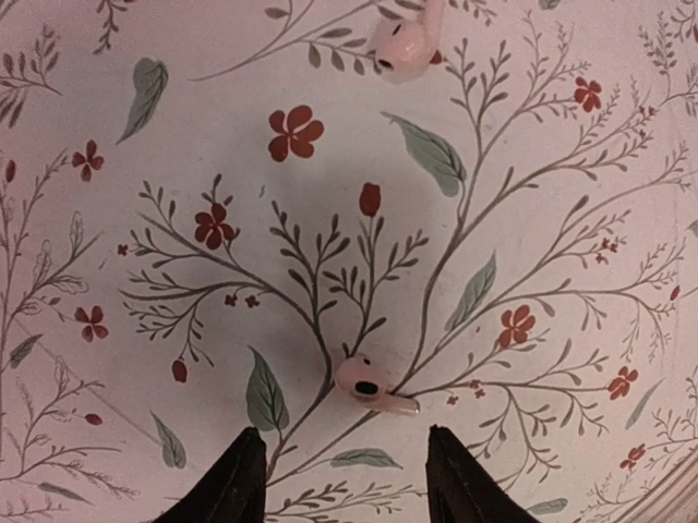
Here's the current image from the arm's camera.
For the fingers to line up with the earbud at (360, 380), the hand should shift 4 millimeters right.
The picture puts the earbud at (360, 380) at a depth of 116 millimeters.
